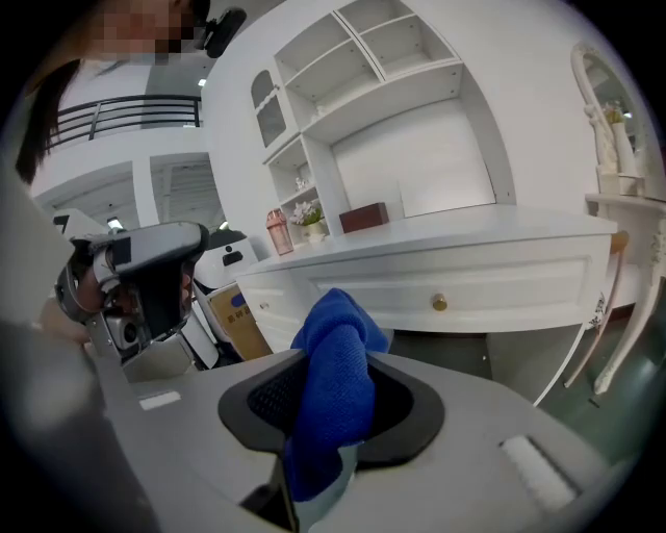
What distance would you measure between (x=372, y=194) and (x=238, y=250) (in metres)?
1.056

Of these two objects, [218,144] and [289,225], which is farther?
[218,144]

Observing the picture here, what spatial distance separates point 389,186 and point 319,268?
2.031 ft

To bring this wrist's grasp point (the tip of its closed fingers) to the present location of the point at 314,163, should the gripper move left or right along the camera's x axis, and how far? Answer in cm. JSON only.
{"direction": "left", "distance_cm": 7.6}

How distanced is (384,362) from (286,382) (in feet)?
0.179

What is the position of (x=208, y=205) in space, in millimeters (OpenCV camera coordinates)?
(-3035, -1592, 3089)

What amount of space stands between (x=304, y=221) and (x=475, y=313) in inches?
27.71

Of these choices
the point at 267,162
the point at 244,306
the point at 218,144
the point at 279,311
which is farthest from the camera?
the point at 218,144

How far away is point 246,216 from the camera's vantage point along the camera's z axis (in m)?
1.405

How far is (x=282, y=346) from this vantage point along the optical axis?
0.591 meters

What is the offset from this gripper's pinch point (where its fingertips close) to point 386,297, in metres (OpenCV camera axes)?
(0.096, -0.009, 0.149)

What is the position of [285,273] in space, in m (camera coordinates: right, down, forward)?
(-0.119, 0.006, 0.381)

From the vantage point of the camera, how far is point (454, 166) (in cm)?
49.3

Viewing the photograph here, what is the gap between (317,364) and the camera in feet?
0.261

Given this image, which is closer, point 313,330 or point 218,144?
point 313,330

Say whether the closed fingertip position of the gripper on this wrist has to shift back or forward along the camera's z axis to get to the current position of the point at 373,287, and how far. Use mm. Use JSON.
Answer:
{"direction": "forward", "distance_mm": 156}

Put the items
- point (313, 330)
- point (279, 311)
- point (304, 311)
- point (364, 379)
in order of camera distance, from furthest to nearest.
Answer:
point (279, 311)
point (304, 311)
point (313, 330)
point (364, 379)

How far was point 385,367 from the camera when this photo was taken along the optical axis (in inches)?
2.91

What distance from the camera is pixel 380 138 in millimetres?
610

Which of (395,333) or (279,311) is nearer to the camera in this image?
(279,311)

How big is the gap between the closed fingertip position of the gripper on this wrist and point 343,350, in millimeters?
30

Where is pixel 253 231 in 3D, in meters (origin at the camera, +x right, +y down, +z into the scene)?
(-0.785, -0.386, 1.426)

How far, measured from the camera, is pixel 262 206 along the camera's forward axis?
1.220m

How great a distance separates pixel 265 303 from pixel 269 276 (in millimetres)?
137

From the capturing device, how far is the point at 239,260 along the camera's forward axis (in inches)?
45.31

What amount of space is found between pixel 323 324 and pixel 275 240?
0.591 meters

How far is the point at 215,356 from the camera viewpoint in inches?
35.25
